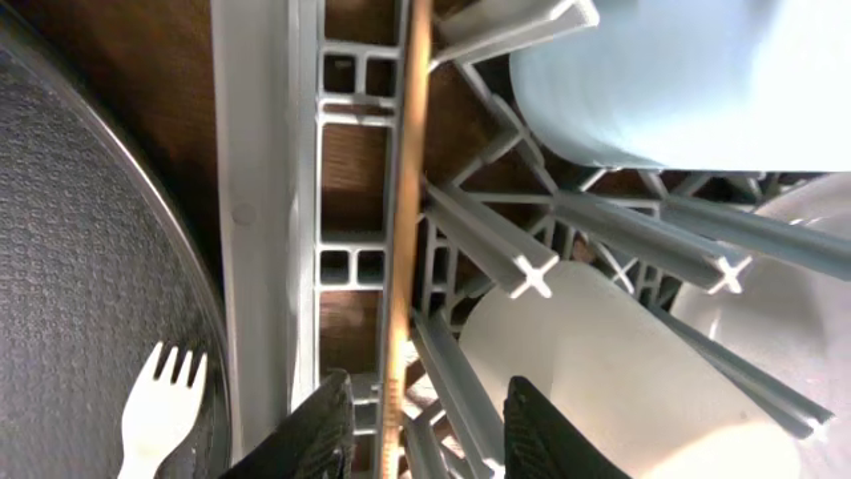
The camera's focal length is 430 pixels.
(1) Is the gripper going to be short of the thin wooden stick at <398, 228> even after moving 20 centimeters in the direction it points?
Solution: no
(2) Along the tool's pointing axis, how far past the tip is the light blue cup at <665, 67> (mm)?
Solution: ~24 millimeters
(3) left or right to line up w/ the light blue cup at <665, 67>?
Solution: right
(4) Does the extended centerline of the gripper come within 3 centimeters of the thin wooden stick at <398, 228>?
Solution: yes
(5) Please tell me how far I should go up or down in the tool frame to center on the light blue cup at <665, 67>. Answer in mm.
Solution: 67 millimeters up
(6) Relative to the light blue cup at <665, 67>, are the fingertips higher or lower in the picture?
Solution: lower
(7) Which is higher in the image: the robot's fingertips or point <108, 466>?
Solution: the robot's fingertips
